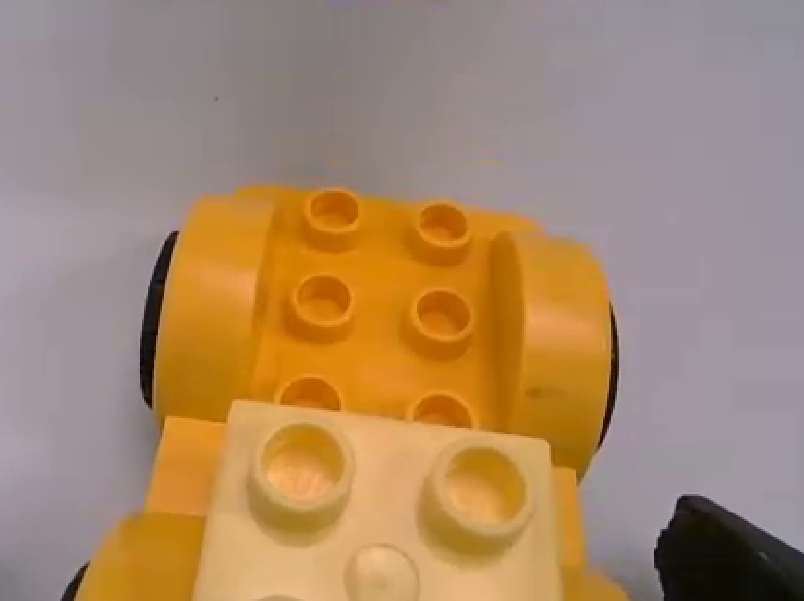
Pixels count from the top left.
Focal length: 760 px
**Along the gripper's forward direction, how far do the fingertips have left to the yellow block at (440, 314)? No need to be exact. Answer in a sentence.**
Along where the gripper points, the separation between its tips and the yellow block at (440, 314) is 1 inch.

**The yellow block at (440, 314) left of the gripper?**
No

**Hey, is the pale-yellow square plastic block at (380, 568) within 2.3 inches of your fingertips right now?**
Yes

